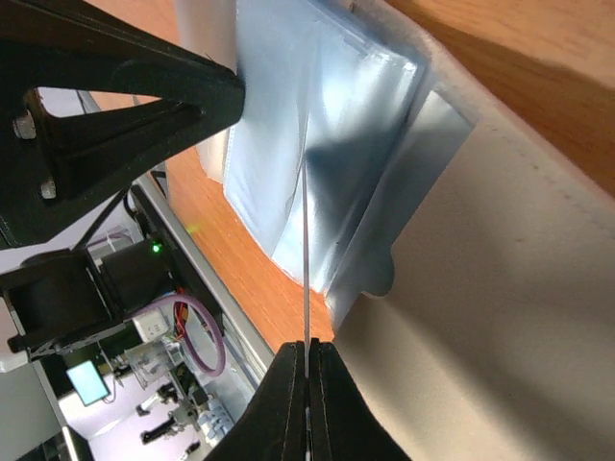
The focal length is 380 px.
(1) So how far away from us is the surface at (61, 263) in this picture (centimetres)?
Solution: ~33.2 centimetres
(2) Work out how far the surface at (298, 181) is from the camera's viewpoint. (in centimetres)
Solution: ~11.6 centimetres
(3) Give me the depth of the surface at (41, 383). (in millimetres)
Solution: ~857 millimetres
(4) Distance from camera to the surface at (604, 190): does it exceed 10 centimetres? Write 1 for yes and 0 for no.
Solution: 0
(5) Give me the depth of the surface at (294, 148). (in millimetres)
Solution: ~110 millimetres
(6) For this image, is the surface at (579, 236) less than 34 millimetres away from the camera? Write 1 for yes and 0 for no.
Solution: 0
